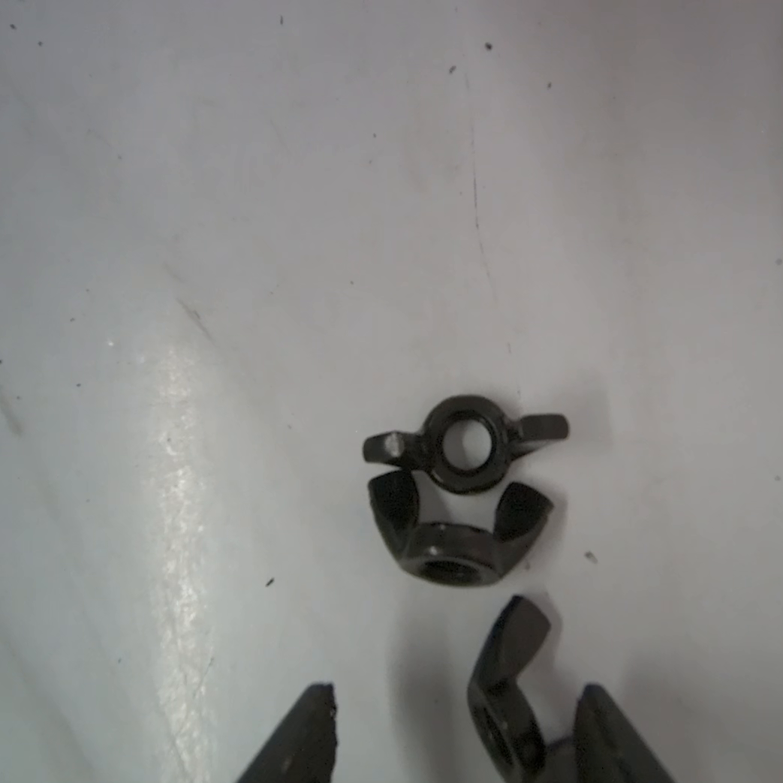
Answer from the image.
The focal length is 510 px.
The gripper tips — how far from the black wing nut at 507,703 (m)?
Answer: 0.010 metres
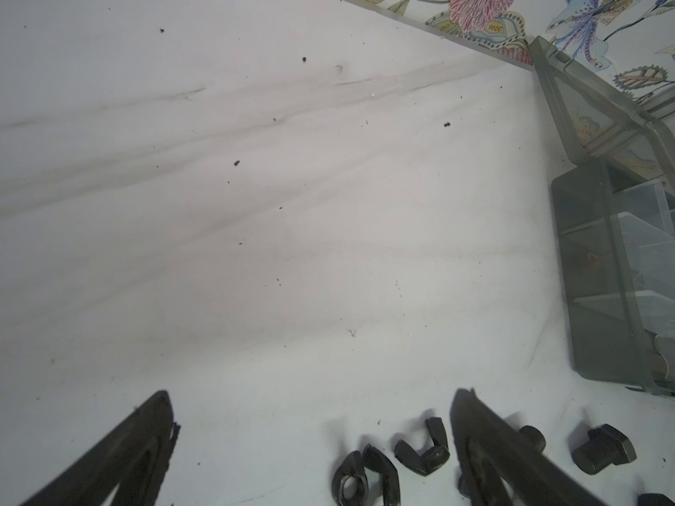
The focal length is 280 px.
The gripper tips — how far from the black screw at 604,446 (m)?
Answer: 0.270 metres
